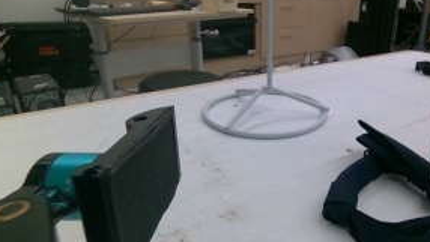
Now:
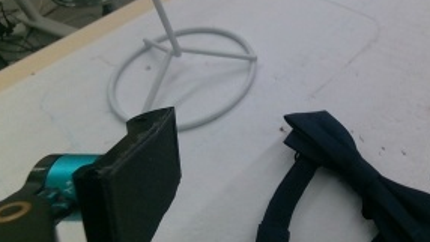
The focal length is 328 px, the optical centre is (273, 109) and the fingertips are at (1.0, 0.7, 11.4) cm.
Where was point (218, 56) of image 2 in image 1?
[297, 100]
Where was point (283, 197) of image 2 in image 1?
[354, 172]
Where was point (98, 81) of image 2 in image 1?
[194, 106]
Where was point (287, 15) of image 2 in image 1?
[354, 96]
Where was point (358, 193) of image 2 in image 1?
[422, 189]
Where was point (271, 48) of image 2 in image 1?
[340, 110]
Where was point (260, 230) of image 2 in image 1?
[333, 187]
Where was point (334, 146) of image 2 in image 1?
[404, 150]
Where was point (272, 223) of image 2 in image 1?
[344, 184]
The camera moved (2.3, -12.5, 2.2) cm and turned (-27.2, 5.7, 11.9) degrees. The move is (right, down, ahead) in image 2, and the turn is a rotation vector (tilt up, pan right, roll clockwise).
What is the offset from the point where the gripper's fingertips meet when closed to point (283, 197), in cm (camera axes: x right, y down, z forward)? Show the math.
Same point in image 1: (354, 172)
Lens distortion: small
With the camera's turn undone = (354, 172) rotated by (27.2, -5.7, -11.9) degrees = (317, -1)
Shift in y = -1 − 197 = -198 px
Pixels from centre = -1 − 109 = -110 px
Depth = (focal length × move down − pixels from centre × move ahead) ÷ shift = (328 × (-12.5) − (-110) × 2.2) ÷ (-198) = (-4100 − (-242)) ÷ (-198) = -3858 ÷ (-198) = 19.5 cm
Right of the camera = (x − centre x) × depth ÷ focal length = (283 − 273) × 19.5 ÷ 328 = 0.6 cm
Down from the camera = (y − centre y) × depth ÷ focal length = (197 − 109) × 19.5 ÷ 328 = 5.2 cm
From the fingertips = (right, down, depth) − fingertips = (0.6, 5.2, 19.5) − (1.0, 0.7, 11.4) = (-0.4, 4.5, 8.1) cm
Would closing now pinch that exact spot? no
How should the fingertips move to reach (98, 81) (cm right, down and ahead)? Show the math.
Same point in image 1: (194, 106)
Lens distortion: small
With the camera's turn undone = (194, 106) rotated by (27.2, -5.7, -11.9) degrees = (130, -41)
Shift in y = -41 − 81 = -122 px
Pixels from centre = -41 − 109 = -150 px
Depth = (focal length × move down − pixels from centre × move ahead) ÷ shift = (328 × (-12.5) − (-150) × 2.2) ÷ (-122) = (-4100 − (-330)) ÷ (-122) = -3770 ÷ (-122) = 30.9 cm
Right of the camera ≈ -16.7 cm
Down from the camera ≈ -2.6 cm
From the fingertips = (right, down, depth) − fingertips = (-16.7, -2.6, 30.9) − (1.0, 0.7, 11.4) = (-17.7, -3.3, 19.5) cm
Would closing now pinch that exact spot? no
